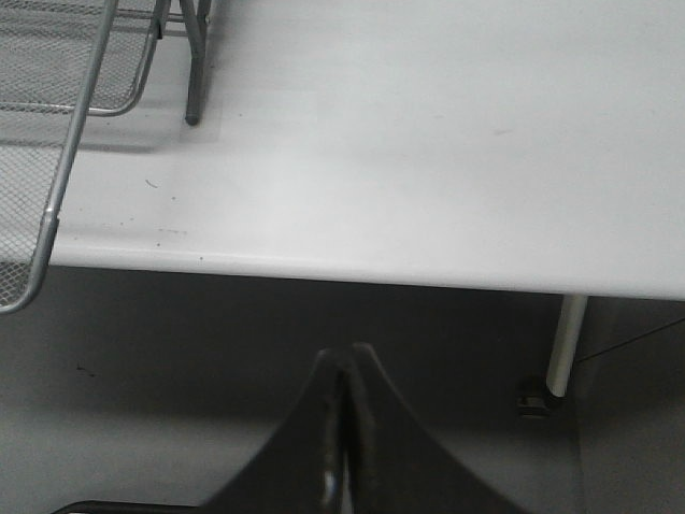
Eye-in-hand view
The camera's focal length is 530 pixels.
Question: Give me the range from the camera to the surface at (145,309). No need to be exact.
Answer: Looks like 1054 millimetres.

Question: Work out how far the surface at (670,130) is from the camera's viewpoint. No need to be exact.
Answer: 426 millimetres, roughly.

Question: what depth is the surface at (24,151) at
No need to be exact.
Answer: It's roughly 399 millimetres from the lens.

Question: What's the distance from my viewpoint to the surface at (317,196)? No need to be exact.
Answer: Close to 395 millimetres.

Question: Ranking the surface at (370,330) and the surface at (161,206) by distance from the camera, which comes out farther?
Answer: The surface at (370,330), it's more distant.

